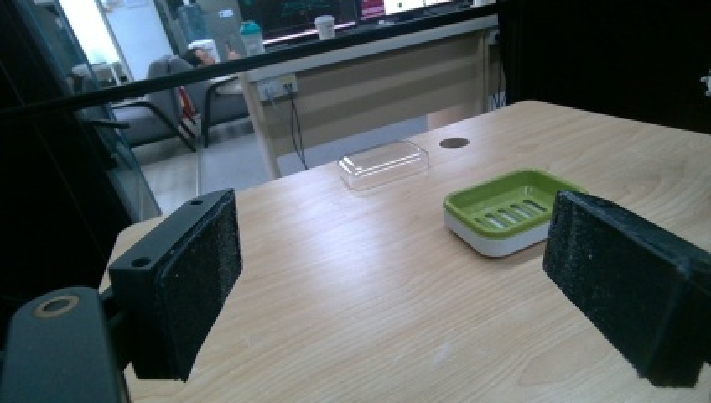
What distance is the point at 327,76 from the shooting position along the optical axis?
5.061 ft

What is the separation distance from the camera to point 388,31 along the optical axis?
4.112 ft

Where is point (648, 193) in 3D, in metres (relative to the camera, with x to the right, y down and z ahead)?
(0.324, -0.009, 0.400)

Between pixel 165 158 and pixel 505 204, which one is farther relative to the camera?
pixel 165 158

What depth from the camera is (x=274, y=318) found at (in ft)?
1.126

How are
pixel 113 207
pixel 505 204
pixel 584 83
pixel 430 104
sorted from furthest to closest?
pixel 430 104 → pixel 113 207 → pixel 584 83 → pixel 505 204

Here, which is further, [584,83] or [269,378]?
[584,83]

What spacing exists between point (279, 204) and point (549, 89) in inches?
38.98

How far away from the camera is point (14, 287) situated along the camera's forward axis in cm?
119.4

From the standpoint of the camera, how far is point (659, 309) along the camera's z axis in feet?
0.221

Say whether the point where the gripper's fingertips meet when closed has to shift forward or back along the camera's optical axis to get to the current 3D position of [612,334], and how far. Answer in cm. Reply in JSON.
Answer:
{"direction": "back", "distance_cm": 3.5}

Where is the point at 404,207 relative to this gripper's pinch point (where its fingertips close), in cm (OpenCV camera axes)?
(5.4, 0.0, 35.5)

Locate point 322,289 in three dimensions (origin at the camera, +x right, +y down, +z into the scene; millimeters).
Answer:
(-33, 88, 365)

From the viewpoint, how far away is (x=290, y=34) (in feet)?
5.791

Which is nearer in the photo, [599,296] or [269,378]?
[599,296]

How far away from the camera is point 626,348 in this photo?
0.248ft

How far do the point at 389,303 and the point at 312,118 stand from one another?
137.2 centimetres

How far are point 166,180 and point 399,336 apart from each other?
2.627 meters

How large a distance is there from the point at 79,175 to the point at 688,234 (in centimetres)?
146.3

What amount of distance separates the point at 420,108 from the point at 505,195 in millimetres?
1352

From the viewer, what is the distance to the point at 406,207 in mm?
468

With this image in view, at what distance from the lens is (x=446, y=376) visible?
10.25 inches

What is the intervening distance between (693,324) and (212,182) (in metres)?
2.491

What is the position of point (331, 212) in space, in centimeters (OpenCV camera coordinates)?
(-3.3, 1.4, 49.3)

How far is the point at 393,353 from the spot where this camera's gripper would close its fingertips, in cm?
20.6

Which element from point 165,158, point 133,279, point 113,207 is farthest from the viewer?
point 165,158

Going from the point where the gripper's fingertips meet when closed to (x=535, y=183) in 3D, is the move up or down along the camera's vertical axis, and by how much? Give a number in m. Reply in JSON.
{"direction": "up", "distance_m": 0.028}
